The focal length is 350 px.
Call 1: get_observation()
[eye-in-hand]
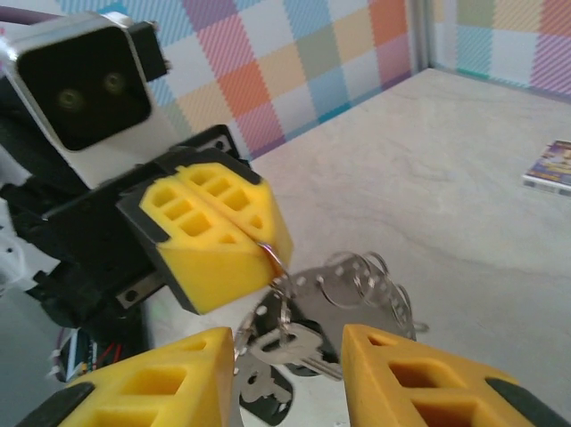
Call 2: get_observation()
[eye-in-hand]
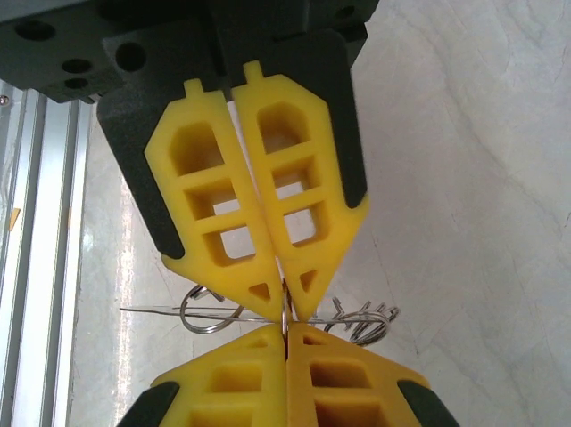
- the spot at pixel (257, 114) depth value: 7.4 cm
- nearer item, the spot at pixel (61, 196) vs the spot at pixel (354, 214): the spot at pixel (354, 214)
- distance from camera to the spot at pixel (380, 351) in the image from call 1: 7.4 cm
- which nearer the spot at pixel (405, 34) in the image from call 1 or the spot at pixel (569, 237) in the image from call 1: the spot at pixel (569, 237) in the image from call 1
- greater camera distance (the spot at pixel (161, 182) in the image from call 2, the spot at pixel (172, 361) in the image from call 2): the spot at pixel (172, 361) in the image from call 2
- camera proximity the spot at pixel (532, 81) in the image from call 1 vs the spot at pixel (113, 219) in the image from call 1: the spot at pixel (113, 219) in the image from call 1
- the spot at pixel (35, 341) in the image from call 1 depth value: 54.0 cm
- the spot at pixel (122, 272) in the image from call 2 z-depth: 29.1 cm
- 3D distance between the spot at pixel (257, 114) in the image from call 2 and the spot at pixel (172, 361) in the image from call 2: 25.9 cm
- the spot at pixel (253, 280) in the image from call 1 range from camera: 12.1 cm
